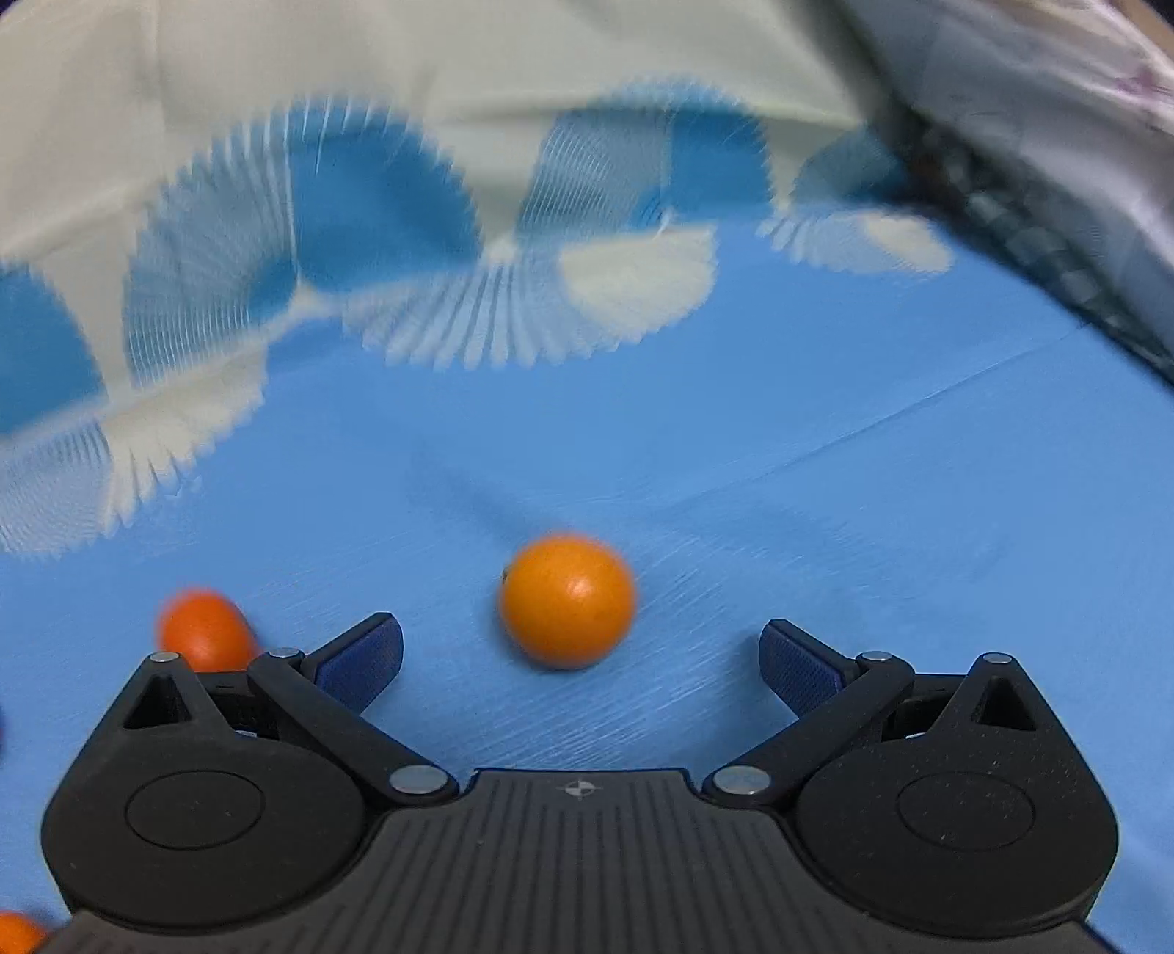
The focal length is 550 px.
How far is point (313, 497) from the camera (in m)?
0.214
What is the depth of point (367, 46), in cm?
25.3
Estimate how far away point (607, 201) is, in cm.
38.9
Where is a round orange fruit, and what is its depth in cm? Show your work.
Location: (569, 591)
Edge pixels: (520, 647), (614, 552)
Span in pixels = √((614 - 520)² + (647 - 552)²) = 134 px
Actual span ≈ 3.7 cm
Depth = focal length × actual span / span in pixels = 550 × 3.7 / 134 = 15.2 cm
